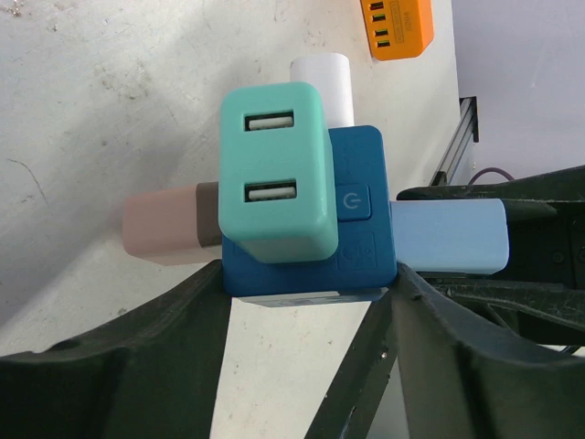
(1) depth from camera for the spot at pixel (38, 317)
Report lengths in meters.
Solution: The spot at pixel (38, 317) sits about 0.160 meters away.
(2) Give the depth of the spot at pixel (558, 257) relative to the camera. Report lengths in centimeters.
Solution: 18.2 centimeters.
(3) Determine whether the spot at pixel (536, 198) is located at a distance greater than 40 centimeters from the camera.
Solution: No
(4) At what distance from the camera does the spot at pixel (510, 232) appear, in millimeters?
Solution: The camera is 198 millimeters from the spot at pixel (510, 232).
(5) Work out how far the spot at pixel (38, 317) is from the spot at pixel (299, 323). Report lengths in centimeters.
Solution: Roughly 18.7 centimeters.
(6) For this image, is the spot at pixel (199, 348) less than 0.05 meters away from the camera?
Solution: No
